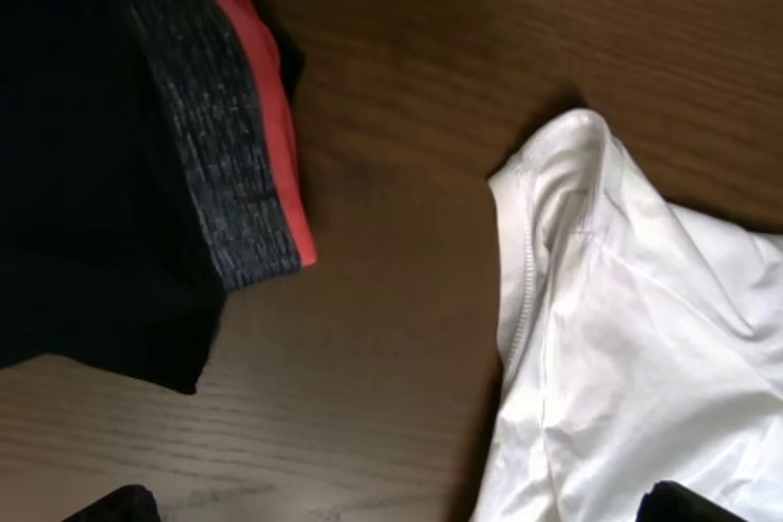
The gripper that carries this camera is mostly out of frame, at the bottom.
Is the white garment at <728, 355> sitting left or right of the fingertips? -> right
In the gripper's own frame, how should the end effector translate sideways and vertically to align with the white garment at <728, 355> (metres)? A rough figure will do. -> right 0.21m and down 0.11m
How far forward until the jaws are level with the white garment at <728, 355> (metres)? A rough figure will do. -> 0.25m
